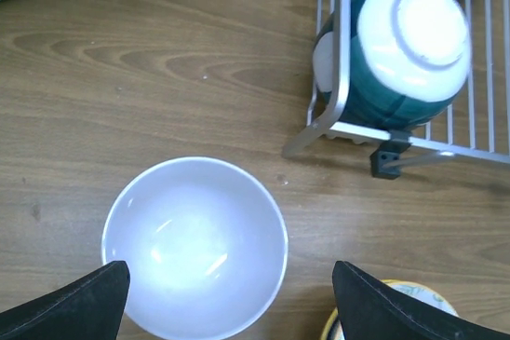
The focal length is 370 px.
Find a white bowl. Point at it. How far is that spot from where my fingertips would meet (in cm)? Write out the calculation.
Where the fingertips would meet: pixel (229, 270), depth ~ 14.9 cm
White bowl: pixel (194, 248), depth ~ 27.2 cm
Ahead = object depth - fingertip depth = 27.2 - 14.9 = 12.3 cm
Right of the fingertips ~ -3.1 cm
Down from the fingertips ~ -0.1 cm
Straight-line distance = sqrt(ahead**2 + right**2 + down**2) = sqrt(12.3**2 + (-3.1)**2 + (-0.1)**2) = 12.7 cm
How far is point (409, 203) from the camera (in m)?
0.35
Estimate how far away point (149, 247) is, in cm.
26.2
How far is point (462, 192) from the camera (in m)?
0.36
